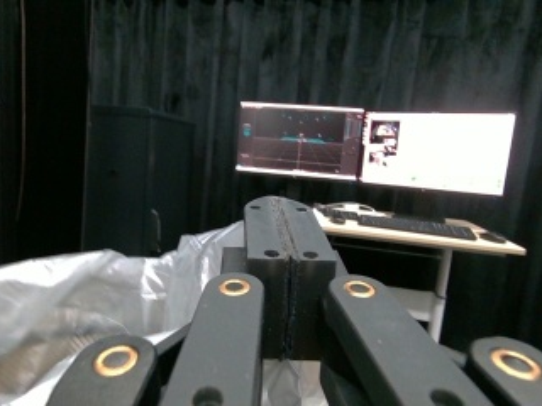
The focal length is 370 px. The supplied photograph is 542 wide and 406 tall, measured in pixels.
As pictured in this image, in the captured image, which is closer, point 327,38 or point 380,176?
point 380,176

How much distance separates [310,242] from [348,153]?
177.1cm

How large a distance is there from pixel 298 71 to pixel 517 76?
105.9cm

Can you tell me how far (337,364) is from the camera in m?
0.07

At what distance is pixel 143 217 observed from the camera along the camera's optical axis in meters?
1.56

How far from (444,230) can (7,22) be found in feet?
5.94

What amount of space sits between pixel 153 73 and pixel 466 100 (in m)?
1.72

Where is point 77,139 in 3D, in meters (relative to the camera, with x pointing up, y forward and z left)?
(0.239, 1.326, 0.728)

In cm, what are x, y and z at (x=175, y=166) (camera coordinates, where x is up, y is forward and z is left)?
(18.3, 181.9, 48.2)

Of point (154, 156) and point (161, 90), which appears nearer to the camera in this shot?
point (154, 156)

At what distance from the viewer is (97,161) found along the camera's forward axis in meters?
1.54

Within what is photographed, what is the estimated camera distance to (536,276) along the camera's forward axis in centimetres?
191.5

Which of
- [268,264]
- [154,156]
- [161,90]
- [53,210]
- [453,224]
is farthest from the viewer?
[161,90]

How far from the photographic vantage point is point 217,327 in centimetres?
5.9

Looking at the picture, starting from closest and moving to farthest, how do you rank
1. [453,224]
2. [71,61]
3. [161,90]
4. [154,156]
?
[71,61], [154,156], [453,224], [161,90]

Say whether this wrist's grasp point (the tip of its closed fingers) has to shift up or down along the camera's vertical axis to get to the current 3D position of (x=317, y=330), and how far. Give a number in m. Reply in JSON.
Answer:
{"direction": "down", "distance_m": 0.022}

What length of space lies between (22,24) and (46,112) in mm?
321

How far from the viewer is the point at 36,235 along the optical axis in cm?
139.0

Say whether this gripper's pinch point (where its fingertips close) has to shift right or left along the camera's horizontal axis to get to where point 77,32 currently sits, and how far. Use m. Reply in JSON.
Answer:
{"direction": "left", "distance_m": 0.691}

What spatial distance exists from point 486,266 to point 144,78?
7.080 ft

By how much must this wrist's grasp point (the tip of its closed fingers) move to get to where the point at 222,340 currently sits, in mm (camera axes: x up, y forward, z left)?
(-15, -57, 8)

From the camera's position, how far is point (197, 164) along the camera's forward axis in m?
2.17

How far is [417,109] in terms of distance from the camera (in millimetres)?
1943

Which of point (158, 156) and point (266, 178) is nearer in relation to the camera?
point (158, 156)

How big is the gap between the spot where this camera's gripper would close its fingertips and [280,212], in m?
0.004

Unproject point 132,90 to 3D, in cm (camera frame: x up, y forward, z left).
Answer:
(68.7, 218.1, 84.2)

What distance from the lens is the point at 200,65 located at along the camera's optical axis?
211.4 cm
